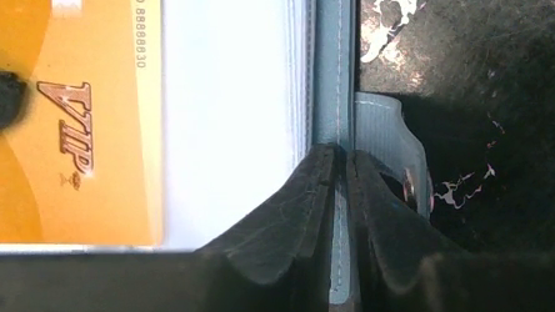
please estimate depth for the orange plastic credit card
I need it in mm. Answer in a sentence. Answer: It's roughly 155 millimetres from the lens.
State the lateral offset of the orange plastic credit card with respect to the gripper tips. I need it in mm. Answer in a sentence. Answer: It comes to 80 millimetres to the left.
